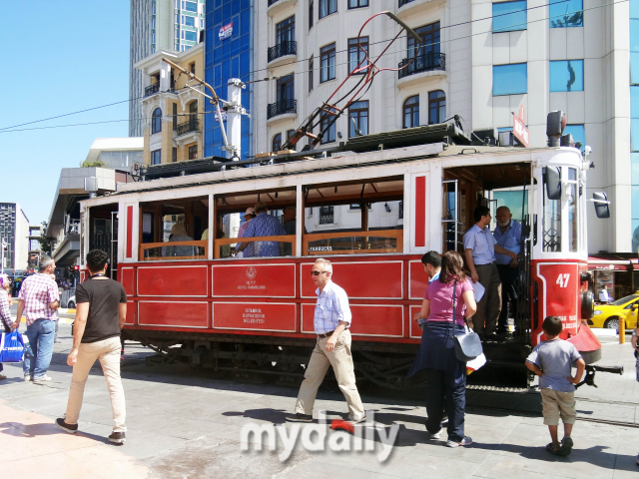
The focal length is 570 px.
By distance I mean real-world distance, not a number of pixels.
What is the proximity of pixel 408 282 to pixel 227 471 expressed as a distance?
3258 millimetres

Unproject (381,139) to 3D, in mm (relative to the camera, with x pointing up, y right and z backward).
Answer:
(1372, 854, -7793)

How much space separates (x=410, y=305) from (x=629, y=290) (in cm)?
1908

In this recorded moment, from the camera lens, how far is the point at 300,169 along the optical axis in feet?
26.5

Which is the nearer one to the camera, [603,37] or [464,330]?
[464,330]

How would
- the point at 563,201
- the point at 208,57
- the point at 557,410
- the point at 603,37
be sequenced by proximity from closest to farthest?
1. the point at 557,410
2. the point at 563,201
3. the point at 603,37
4. the point at 208,57

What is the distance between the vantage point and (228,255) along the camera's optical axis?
28.5 ft

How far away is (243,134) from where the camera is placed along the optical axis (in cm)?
3067

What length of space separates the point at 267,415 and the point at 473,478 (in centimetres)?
271

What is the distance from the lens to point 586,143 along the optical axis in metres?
22.0

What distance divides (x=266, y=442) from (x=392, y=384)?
2.37 m

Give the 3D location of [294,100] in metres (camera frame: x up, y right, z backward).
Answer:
(6.75, -1.23, -27.59)

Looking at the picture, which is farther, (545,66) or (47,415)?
(545,66)

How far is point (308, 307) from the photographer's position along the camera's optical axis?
7.71 metres

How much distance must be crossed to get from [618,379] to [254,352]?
19.6 ft

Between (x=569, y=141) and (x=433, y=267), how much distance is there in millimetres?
2630

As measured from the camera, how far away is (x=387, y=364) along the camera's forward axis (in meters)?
7.29

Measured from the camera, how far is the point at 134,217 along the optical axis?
9586mm

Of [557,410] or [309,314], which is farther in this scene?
[309,314]

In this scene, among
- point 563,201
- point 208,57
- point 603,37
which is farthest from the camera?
point 208,57

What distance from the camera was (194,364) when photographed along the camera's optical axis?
893cm

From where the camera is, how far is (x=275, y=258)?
803 cm

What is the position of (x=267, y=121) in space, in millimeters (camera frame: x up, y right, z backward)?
(5951, -2636, -28656)
